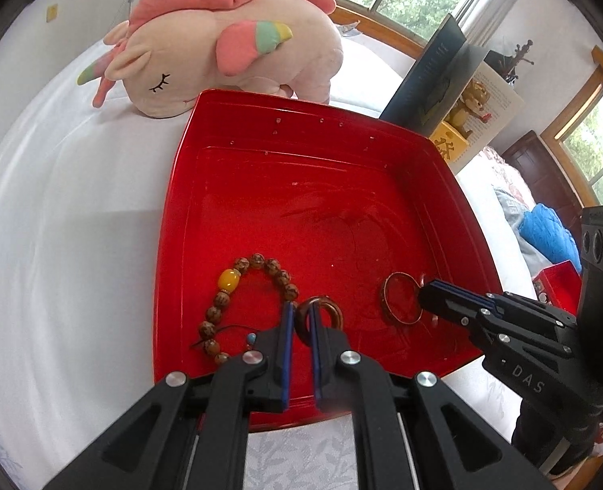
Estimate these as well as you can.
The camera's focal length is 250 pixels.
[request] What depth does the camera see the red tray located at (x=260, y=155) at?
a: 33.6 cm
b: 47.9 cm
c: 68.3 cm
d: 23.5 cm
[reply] d
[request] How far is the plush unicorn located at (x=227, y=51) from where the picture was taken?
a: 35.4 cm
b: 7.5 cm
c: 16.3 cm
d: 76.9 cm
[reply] c
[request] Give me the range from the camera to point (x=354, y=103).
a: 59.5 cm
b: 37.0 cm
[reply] b
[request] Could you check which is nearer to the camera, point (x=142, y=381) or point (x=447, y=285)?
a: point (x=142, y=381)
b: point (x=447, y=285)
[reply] a
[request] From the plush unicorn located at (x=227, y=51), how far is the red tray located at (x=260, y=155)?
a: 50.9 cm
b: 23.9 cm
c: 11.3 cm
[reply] c
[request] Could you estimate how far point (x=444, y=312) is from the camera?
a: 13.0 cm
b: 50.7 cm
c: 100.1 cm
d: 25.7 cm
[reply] a
